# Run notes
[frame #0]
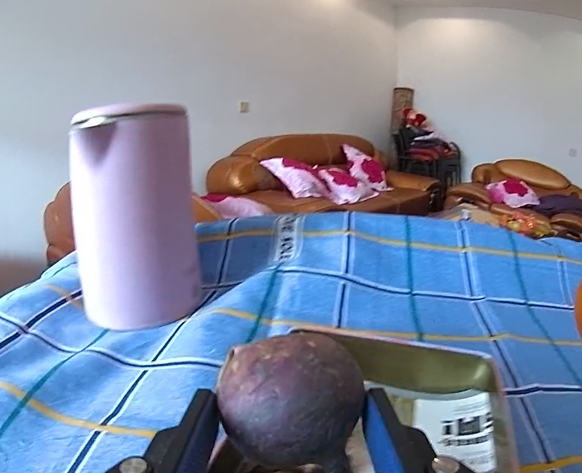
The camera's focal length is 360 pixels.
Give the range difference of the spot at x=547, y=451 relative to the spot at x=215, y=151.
-245.3 cm
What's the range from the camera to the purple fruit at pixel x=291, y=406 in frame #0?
9.2 cm
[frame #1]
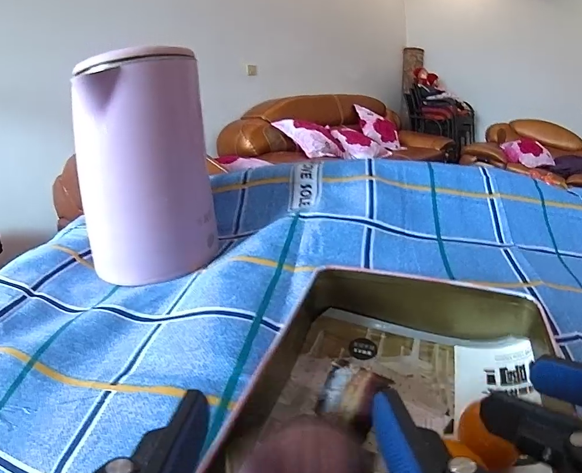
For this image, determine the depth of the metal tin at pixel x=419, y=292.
21.6 cm
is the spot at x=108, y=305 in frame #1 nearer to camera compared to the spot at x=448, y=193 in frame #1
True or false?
true
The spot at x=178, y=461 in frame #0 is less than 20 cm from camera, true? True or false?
true
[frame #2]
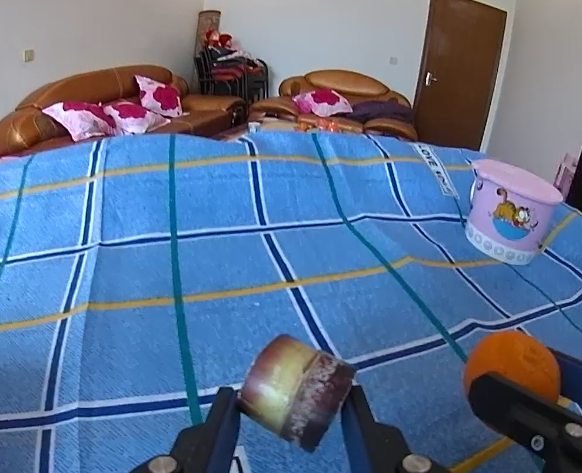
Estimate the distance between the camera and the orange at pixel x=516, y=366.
11.1 cm
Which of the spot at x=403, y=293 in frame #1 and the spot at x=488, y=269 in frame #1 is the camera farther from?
the spot at x=488, y=269 in frame #1
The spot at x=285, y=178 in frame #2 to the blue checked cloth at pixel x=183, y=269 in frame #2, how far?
14.2 cm
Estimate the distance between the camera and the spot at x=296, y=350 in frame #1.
20.6 cm
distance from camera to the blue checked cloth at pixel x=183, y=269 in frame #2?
25.3 cm
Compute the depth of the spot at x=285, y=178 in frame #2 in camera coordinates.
34.6 cm
